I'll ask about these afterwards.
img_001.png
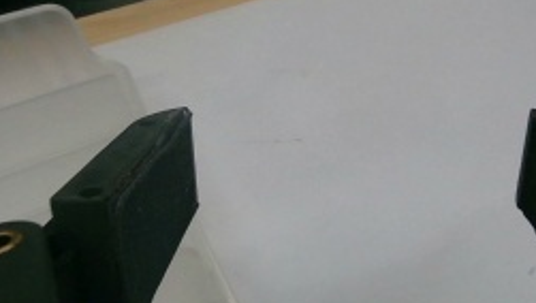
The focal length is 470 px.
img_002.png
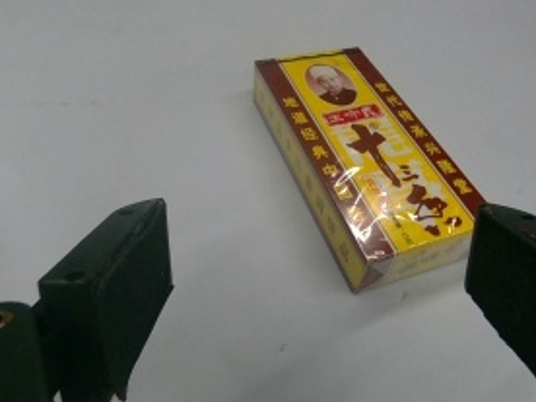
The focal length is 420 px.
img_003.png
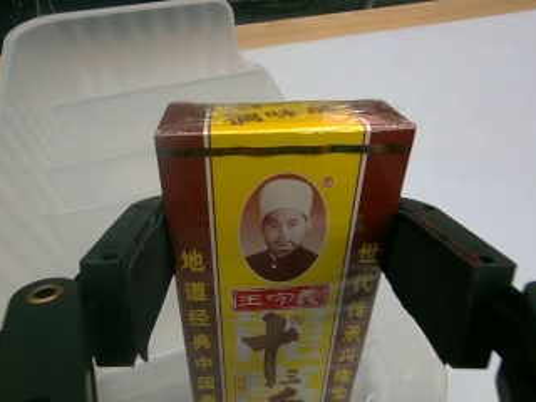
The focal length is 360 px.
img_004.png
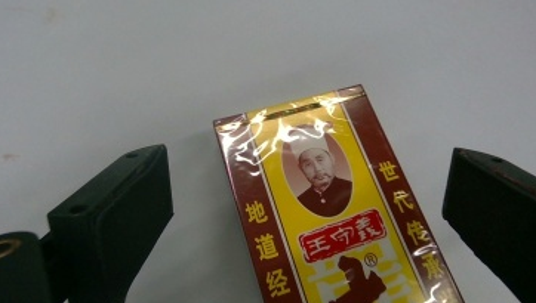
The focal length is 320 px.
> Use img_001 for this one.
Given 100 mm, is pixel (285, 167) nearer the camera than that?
no
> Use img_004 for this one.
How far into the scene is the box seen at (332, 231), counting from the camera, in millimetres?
101 mm
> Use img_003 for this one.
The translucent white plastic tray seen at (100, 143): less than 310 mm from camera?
yes
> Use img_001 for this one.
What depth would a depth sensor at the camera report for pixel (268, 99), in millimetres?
332 mm
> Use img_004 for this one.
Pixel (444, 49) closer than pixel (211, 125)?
no
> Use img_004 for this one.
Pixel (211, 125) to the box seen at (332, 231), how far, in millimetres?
68 mm
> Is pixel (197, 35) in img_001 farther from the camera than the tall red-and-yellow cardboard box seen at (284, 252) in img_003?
yes
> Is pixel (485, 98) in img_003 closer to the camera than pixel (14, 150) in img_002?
no
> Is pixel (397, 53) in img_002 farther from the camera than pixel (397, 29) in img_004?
yes
